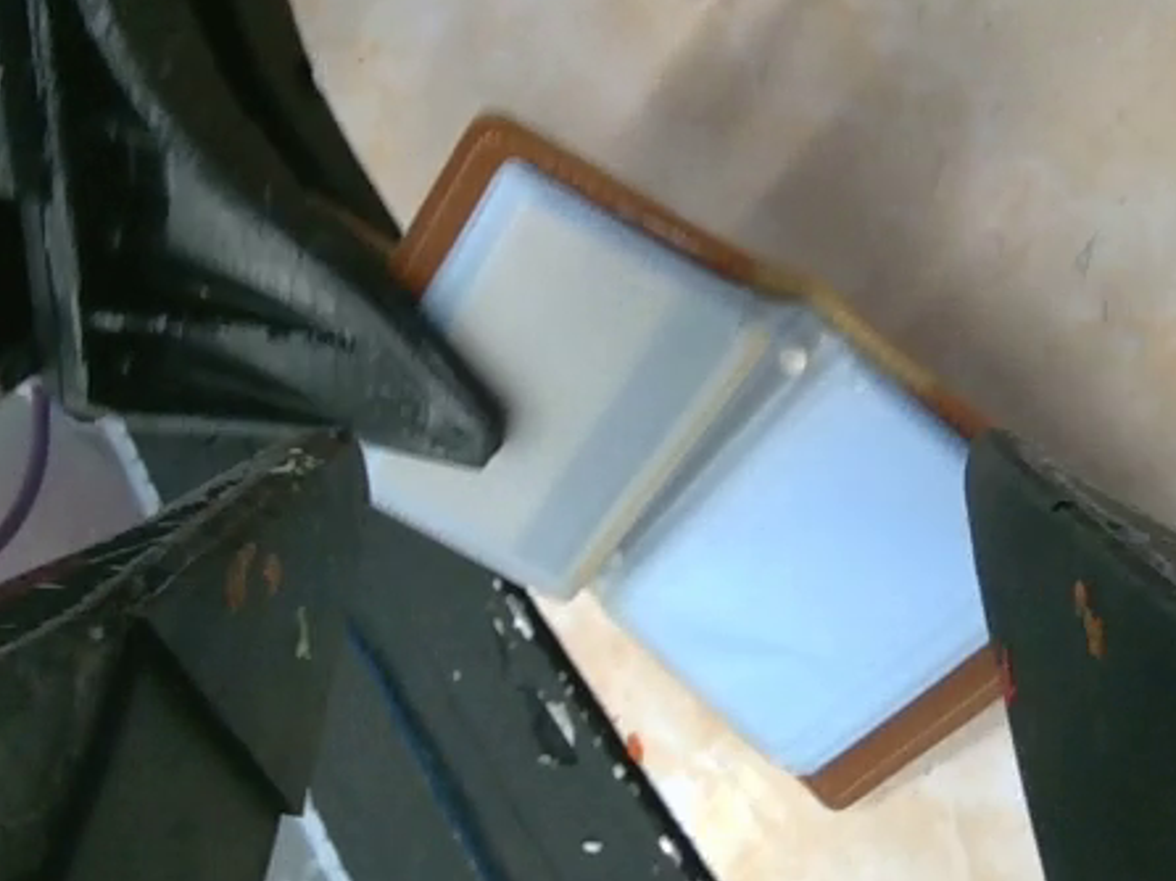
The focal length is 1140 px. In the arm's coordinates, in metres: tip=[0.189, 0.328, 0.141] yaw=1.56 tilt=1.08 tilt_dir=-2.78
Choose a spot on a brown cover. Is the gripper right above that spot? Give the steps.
Brown cover: at (502, 143)
Going straight down, the gripper lands at: (903, 439)
Gap right in the image ≈ -0.050 m
Gap up in the image ≈ 0.051 m
Image right, in the arm's axes = (cos(yaw), sin(yaw)) = (cos(1.56), sin(1.56)) = (0.011, 1.000)
Image up, in the arm's axes = (-sin(yaw), cos(yaw)) = (-1.000, 0.011)
Move = gap right · image right + gap up · image up = -0.050 · (0.011, 1.000) + 0.051 · (-1.000, 0.011) = (-0.052, -0.049) m
New position = tip + move = (0.189, 0.328) + (-0.052, -0.049) = (0.137, 0.279) m
Length of the move = √((-0.052)² + (-0.049)²) = 0.071 m
Lined up (within 0.02 m)? 0.071 ≥ 0.02, so no
